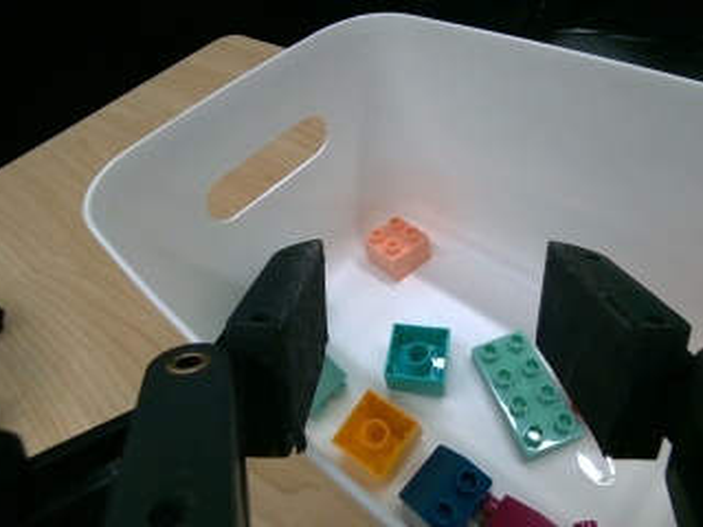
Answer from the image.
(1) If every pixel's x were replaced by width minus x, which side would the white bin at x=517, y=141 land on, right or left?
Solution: left
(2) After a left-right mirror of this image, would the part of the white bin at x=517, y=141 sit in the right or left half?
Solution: left
